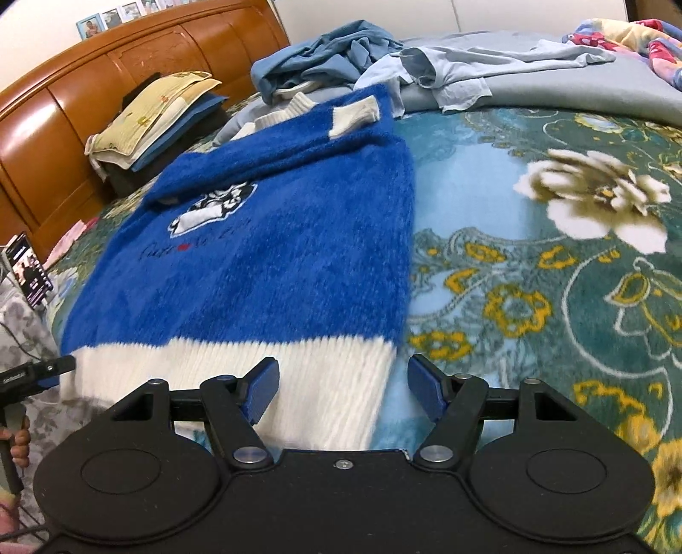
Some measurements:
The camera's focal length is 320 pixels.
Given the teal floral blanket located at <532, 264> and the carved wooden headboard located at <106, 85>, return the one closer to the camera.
the teal floral blanket

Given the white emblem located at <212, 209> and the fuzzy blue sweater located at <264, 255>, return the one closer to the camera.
the fuzzy blue sweater

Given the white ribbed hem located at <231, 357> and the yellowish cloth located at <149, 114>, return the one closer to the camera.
the white ribbed hem

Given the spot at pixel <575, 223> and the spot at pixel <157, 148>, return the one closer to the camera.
the spot at pixel <575, 223>

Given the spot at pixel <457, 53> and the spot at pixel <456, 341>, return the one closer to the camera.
the spot at pixel <456, 341>

